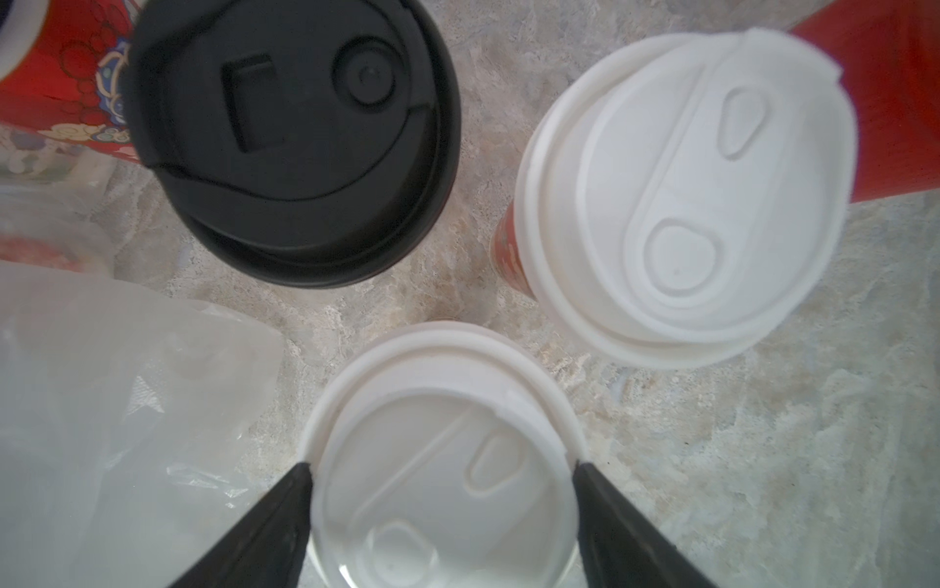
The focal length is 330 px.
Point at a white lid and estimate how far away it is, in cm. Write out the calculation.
Position in the image: (445, 503)
Opposite edges: (301, 454), (584, 454)
Apparent size = 584 - 301 = 283 px
Actual size ≈ 8.1 cm
Depth = focal length * actual size / apparent size = 330 * 8.1 / 283 = 9.4 cm
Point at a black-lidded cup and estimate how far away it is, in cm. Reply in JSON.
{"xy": [292, 107], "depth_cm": 8.8}
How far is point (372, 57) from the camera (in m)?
0.09
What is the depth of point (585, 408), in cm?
27.4
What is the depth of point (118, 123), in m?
0.15
